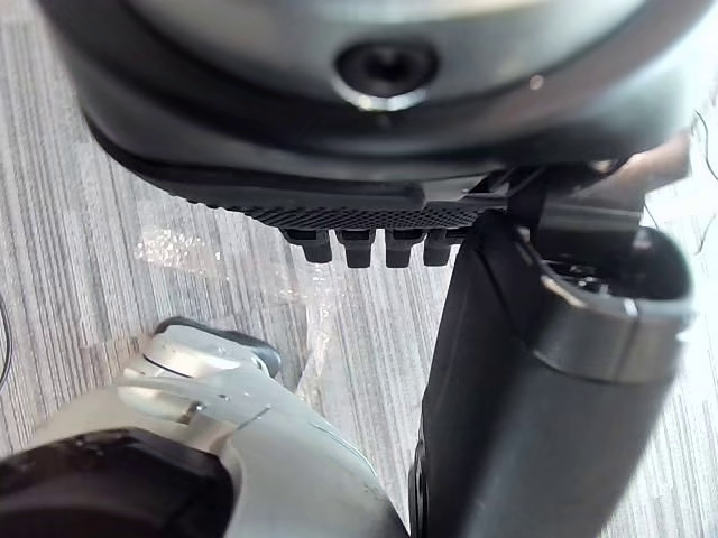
**Of the spot at (307, 455) and the spot at (122, 436), which lies nearer to the camera? Return JSON.**
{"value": "spot at (122, 436)"}

**the spot at (321, 257) vs the spot at (604, 519), which is further away
Return JSON.**
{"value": "spot at (321, 257)"}

**What is the direct line distance between the spot at (39, 237) and the spot at (321, 257)? Report lengths in centimetres. Return JSON.**
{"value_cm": 60.5}

**What's the range from the camera to the spot at (39, 237)? Report lengths in centimetres. Return JSON.**
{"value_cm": 50.3}

**What's the camera depth reading for the spot at (408, 427)? Report lengths in centimetres. Return JSON.**
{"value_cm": 65.1}

